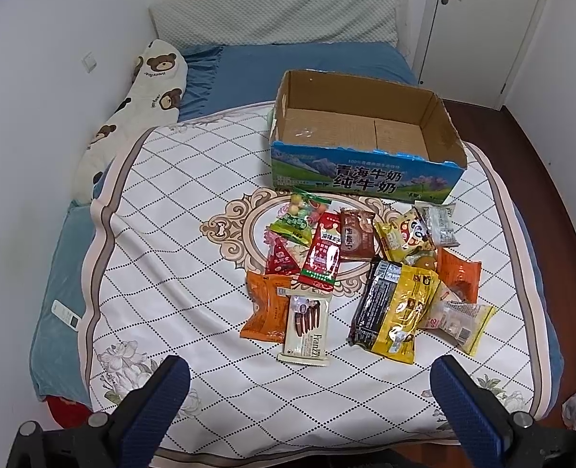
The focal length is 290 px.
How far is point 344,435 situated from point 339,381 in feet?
0.24

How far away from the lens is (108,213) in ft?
1.48

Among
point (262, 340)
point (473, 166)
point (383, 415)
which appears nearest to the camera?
point (383, 415)

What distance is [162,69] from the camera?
3.950ft

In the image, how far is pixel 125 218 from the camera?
0.48 meters

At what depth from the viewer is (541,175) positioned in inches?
57.11

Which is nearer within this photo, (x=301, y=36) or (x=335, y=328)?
(x=335, y=328)

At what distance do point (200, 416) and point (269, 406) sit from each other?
96 millimetres

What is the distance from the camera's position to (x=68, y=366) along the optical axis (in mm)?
620

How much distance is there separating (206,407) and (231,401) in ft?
0.12

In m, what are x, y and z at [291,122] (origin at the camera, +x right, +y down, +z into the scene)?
(0.004, -0.235, 0.590)

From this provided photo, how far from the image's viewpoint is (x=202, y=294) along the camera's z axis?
1.352 ft

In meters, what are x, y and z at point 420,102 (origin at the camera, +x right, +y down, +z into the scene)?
(0.276, -0.290, 0.543)

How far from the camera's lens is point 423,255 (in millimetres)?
392

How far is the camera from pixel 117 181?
0.51 m

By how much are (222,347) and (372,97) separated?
0.55 m

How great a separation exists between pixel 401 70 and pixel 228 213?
1.30 m

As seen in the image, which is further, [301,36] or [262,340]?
[301,36]

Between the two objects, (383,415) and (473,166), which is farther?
(473,166)

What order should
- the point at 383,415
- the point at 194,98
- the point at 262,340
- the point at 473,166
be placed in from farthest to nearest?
the point at 194,98
the point at 473,166
the point at 262,340
the point at 383,415

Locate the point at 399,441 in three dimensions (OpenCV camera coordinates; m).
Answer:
(0.142, 0.264, 0.292)

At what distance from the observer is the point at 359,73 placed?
1.25m

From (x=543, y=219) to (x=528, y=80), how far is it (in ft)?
3.38
